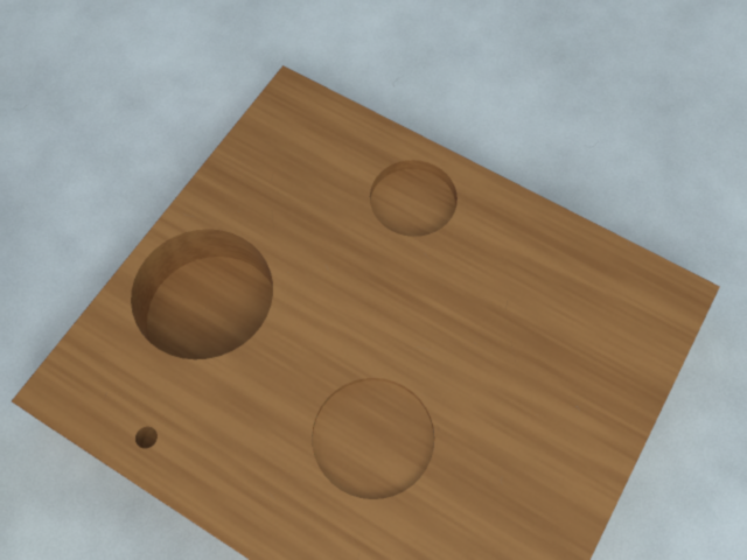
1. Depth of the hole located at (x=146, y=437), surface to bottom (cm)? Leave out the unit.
1
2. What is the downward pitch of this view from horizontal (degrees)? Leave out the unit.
66
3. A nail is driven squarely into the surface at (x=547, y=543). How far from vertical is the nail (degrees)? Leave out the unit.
0
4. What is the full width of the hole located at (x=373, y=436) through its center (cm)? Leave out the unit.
4
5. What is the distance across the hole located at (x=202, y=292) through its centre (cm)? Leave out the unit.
5
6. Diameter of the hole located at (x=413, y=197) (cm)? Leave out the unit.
4
